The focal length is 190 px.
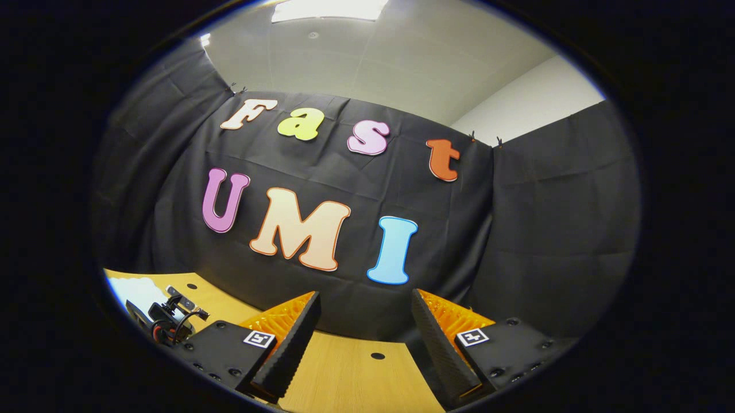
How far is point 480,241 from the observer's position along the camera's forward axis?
803 millimetres

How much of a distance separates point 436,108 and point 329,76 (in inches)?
59.92

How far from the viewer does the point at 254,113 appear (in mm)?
771

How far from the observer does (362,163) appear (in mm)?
801

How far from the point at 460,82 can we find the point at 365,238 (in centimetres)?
224.1

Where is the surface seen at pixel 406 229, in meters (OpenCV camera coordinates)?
(0.156, 0.088, 0.739)

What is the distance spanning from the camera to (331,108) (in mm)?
866

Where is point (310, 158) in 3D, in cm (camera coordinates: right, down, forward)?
(-25.4, -26.1, 75.7)

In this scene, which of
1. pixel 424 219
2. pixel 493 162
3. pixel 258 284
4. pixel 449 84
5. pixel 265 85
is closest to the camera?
pixel 258 284

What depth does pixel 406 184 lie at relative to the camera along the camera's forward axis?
2.639ft

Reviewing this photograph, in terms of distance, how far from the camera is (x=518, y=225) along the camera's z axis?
0.652 metres

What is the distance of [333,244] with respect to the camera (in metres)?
0.671

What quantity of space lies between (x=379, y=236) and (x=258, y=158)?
661 millimetres

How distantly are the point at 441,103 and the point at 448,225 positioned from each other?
6.951ft

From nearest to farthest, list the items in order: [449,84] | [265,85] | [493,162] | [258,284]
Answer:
[258,284]
[493,162]
[449,84]
[265,85]

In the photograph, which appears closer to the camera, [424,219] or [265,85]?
[424,219]

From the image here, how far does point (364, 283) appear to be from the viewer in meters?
0.644

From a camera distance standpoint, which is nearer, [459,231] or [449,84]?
[459,231]

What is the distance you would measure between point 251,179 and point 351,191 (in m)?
0.441

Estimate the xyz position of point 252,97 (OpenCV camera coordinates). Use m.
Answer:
(-0.767, -0.855, 0.819)

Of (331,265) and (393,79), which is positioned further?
(393,79)

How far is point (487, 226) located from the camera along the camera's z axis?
828mm

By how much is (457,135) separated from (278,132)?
1033mm
